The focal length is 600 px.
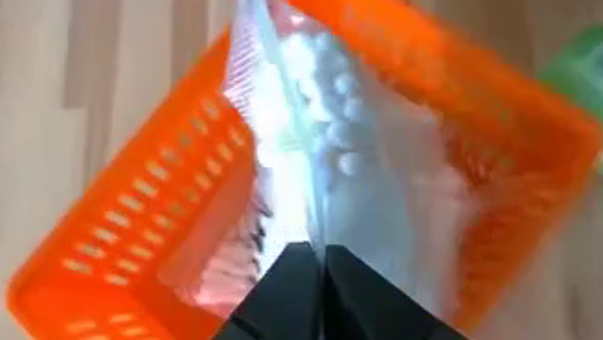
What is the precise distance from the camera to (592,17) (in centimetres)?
23.2

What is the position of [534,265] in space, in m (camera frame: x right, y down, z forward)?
(0.079, 0.033, 0.209)

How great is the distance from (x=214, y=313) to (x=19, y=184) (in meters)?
0.115

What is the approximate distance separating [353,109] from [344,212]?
0.079 feet

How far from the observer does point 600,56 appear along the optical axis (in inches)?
7.95

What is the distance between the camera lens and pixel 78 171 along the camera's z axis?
25.9 cm

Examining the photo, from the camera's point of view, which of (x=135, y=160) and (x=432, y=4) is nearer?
(x=135, y=160)

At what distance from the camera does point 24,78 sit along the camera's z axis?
28.2 centimetres

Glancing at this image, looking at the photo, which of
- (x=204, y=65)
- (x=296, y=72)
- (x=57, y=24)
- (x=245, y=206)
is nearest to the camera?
(x=296, y=72)

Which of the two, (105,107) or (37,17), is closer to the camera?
(105,107)

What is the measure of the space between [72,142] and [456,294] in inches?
7.29

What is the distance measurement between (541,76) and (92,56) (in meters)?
0.194

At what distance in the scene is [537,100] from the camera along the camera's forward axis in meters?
0.169

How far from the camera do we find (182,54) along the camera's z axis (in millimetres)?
266

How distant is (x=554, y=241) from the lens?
0.210 m

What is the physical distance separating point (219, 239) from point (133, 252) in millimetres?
34

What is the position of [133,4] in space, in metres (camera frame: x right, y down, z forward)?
(-0.081, -0.079, 0.280)

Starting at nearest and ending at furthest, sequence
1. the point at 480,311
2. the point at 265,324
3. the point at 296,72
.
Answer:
the point at 265,324, the point at 296,72, the point at 480,311

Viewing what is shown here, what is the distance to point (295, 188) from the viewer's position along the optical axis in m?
0.129

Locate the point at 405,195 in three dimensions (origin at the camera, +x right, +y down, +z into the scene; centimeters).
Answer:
(2.5, 0.6, 14.5)

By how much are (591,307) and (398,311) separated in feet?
0.491

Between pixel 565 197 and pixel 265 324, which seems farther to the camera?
pixel 565 197

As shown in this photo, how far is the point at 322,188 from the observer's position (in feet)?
0.420
